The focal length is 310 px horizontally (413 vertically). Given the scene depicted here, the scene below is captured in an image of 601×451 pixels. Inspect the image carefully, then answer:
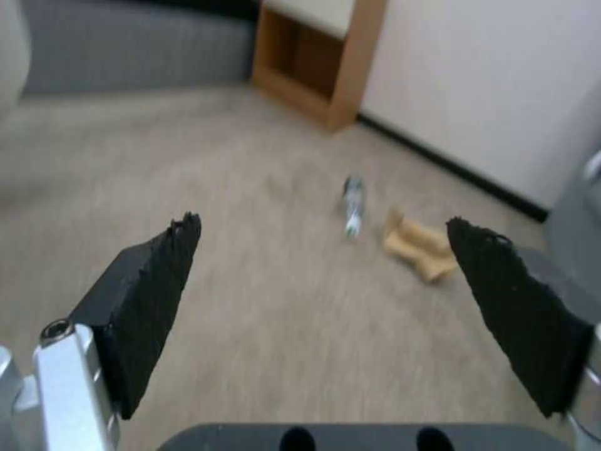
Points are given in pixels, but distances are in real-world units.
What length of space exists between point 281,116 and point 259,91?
0.215 metres

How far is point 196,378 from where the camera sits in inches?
14.78

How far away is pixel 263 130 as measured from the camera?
101.5 centimetres

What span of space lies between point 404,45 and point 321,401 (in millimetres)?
1219

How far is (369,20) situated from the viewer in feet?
3.838

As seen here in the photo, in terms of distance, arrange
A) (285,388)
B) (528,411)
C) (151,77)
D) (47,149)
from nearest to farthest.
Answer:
(285,388) < (528,411) < (47,149) < (151,77)

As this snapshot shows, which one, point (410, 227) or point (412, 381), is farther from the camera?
point (410, 227)

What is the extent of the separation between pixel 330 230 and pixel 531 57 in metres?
0.957

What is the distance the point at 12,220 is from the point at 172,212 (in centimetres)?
23.0

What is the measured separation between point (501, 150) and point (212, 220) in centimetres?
113.6

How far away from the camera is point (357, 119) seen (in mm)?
1432

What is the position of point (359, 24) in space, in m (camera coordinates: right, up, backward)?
(0.217, 0.558, -1.110)

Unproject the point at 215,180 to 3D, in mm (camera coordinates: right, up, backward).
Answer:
(-199, 82, -712)

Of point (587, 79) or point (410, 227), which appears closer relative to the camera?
point (410, 227)

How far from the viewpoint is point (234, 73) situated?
1.269 m

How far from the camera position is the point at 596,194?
788 mm

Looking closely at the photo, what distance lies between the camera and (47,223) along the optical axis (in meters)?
0.475

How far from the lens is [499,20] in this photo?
43.24 inches

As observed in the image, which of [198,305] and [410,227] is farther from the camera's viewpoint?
[410,227]

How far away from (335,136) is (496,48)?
63.8 centimetres

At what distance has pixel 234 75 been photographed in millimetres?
1272

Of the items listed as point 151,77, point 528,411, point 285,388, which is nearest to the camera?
point 285,388

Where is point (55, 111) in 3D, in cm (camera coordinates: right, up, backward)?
(-58.0, 20.4, -71.3)
